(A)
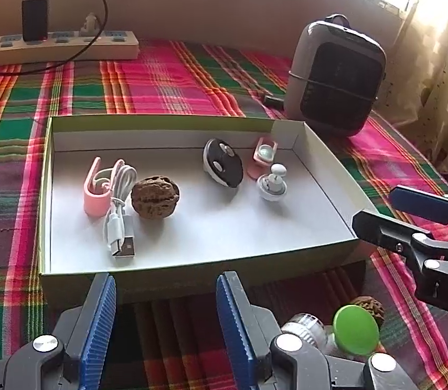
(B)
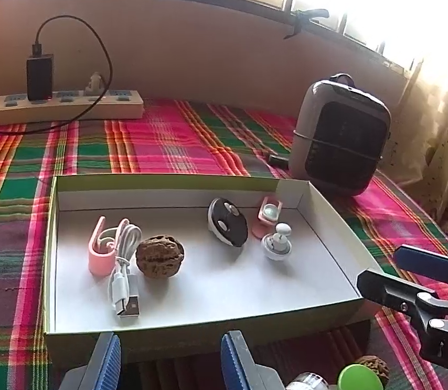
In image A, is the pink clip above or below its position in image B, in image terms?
above
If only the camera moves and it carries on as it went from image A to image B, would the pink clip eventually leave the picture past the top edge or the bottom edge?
the bottom edge
